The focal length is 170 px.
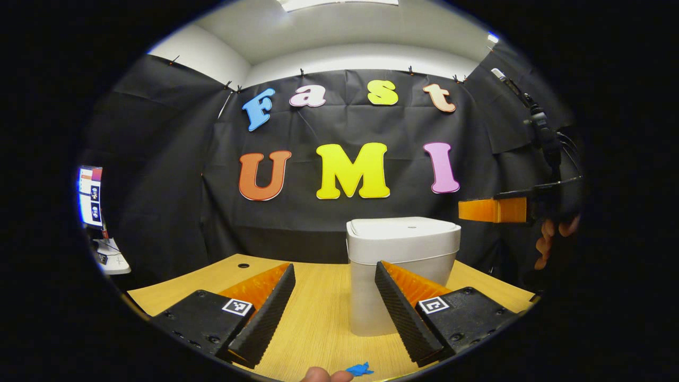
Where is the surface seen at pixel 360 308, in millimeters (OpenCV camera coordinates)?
(38, 205, 210)

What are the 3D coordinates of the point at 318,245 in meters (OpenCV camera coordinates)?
(-0.080, 0.240, 0.674)

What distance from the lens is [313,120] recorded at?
77.5cm

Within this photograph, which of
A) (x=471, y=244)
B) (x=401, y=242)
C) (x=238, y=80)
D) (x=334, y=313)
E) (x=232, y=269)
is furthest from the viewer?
(x=238, y=80)

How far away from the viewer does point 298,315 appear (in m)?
0.307

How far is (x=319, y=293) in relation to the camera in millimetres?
429

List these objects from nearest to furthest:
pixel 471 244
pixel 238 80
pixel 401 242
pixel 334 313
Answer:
pixel 401 242
pixel 334 313
pixel 471 244
pixel 238 80

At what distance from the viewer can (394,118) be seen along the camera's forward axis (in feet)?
2.494

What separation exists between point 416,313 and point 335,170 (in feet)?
2.280

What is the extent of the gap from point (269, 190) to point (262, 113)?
0.515 m

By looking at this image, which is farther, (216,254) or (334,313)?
(216,254)

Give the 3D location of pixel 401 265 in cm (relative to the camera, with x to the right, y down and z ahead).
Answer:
(8.6, 10.7, 19.8)

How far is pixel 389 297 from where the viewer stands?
0.101m

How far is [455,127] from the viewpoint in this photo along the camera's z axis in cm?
68.0

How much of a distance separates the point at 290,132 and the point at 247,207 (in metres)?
0.465

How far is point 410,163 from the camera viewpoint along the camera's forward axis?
70.8 cm

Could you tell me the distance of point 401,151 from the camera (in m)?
0.721

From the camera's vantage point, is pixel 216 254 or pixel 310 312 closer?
pixel 310 312

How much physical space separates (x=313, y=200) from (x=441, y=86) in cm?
116.8

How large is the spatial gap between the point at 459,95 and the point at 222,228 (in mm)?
1649

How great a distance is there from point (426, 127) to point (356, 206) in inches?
23.37

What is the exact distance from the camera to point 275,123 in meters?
0.783
